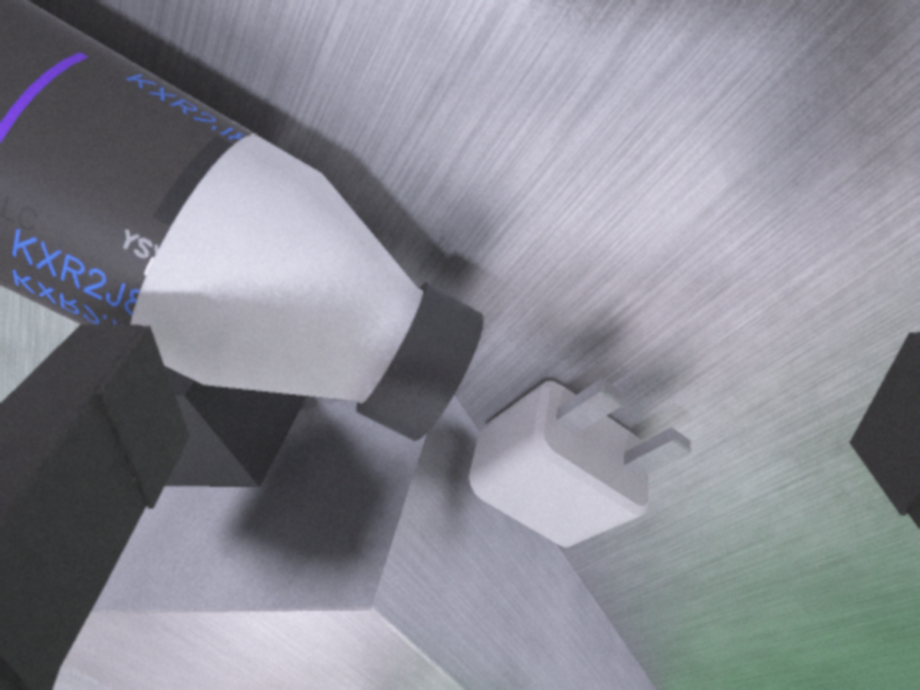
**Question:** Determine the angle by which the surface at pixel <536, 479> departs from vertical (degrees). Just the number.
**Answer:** 90

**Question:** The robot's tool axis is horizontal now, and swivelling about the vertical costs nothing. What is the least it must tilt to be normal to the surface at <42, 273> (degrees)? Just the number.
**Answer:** 87

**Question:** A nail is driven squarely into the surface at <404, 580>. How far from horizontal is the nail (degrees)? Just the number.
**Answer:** 0

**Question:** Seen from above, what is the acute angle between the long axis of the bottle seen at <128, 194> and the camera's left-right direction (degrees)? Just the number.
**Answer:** 29

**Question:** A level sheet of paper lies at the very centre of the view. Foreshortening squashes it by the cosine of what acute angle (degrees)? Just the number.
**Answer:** 45

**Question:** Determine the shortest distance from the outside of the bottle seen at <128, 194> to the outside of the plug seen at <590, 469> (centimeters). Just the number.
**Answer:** 2.5

